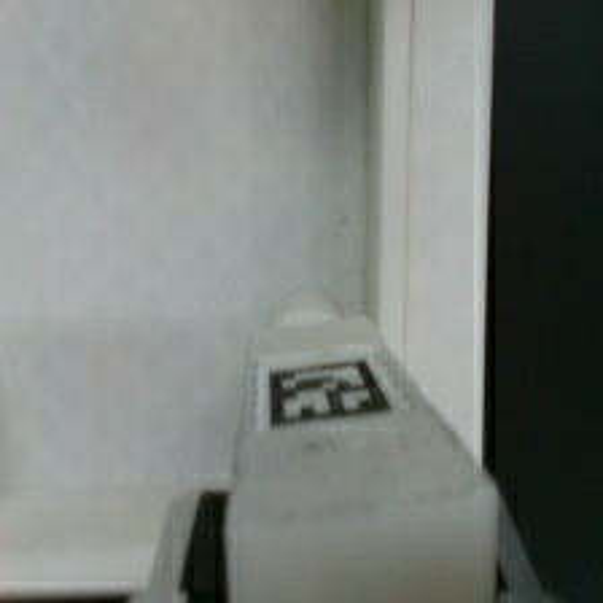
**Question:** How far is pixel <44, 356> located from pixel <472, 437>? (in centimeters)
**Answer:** Roughly 12.8 centimeters.

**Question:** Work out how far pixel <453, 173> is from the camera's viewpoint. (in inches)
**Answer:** Roughly 4.2 inches.

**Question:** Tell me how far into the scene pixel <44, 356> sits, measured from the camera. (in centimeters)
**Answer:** Roughly 13.4 centimeters.

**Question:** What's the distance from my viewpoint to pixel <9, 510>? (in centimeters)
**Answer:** Roughly 12.9 centimeters.

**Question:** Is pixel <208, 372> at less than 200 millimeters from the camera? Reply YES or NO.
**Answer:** YES.

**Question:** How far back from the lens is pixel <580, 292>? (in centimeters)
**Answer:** Roughly 13.7 centimeters.

